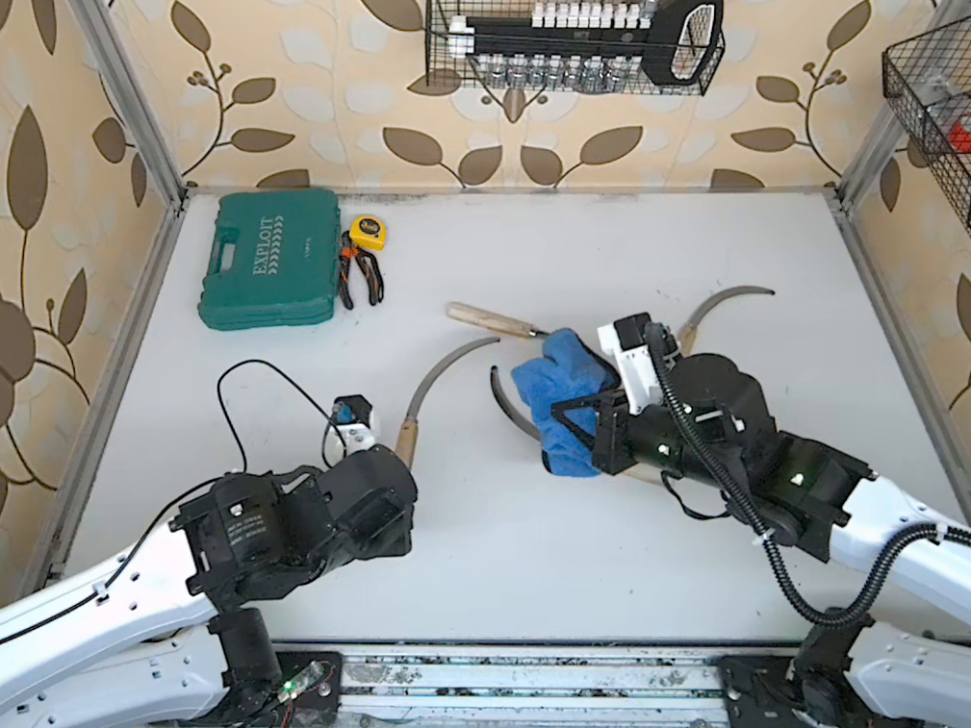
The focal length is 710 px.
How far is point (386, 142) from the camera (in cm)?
119.0
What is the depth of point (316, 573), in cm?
52.6
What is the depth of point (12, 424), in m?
0.852
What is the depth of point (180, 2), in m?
1.000
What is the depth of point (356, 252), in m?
1.130
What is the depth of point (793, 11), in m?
0.975
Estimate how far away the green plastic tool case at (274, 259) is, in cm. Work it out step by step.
Actual size: about 21.2 cm
Endpoints: (207, 259), (340, 259)
Apparent size = 340 - 207 = 133 px
Depth = focal length * actual size / apparent size = 710 * 21.2 / 133 = 113.2 cm
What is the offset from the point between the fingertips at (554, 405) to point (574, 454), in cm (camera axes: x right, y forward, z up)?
1.7, -2.7, -4.5
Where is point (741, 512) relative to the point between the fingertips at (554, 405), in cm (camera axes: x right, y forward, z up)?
12.1, -20.0, -4.3
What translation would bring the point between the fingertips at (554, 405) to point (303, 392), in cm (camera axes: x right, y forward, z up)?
-24.4, -9.9, 3.1
